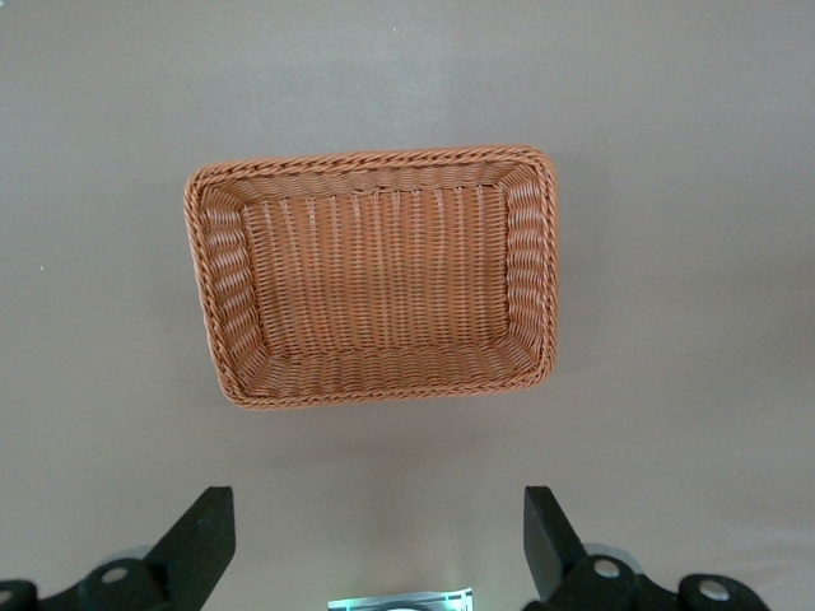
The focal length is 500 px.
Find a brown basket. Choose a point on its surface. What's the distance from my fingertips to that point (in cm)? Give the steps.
Where the fingertips would meet: at (380, 497), depth ≈ 16.4 cm
Brown basket: at (366, 276), depth ≈ 52.7 cm
Ahead = object depth - fingertip depth = 52.7 - 16.4 = 36.3 cm
Right of the fingertips ≈ -3.8 cm
Down from the fingertips ≈ -9.9 cm
Total distance = √(ahead² + right² + down²) = √(36.3² + (-3.8)² + (-9.9)²) = 37.8 cm
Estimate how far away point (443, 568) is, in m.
0.638
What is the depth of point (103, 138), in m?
0.484
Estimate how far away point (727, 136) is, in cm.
51.8
